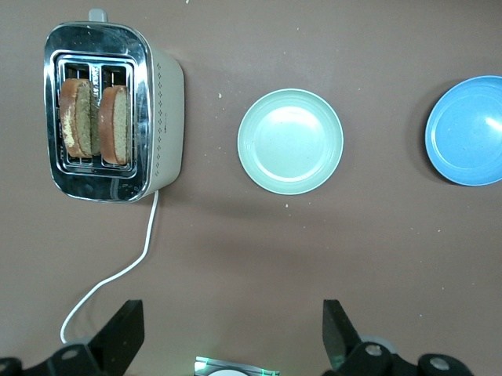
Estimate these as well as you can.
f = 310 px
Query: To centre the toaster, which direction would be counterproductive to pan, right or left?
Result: Right.
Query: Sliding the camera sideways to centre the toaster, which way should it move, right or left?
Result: Left.
